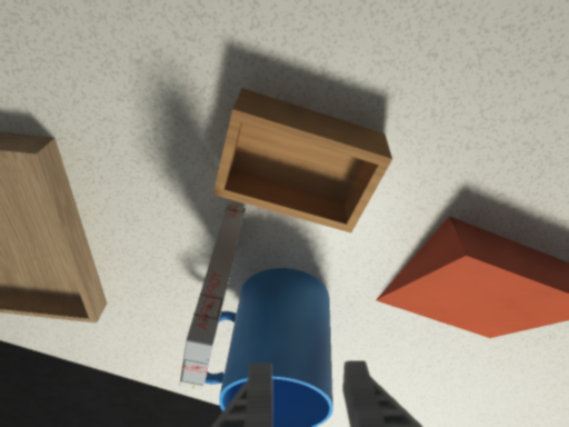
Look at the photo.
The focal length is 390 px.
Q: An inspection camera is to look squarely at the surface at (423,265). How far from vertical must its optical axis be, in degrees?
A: 90
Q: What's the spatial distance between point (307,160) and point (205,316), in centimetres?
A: 14.2
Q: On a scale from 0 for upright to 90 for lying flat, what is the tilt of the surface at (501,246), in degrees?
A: 0
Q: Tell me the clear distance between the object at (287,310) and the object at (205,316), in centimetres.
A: 3.4
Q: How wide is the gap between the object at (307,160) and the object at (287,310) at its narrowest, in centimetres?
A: 9.5
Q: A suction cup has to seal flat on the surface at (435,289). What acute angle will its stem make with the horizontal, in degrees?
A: 69
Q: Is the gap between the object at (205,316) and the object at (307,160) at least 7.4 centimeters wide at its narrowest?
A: No.
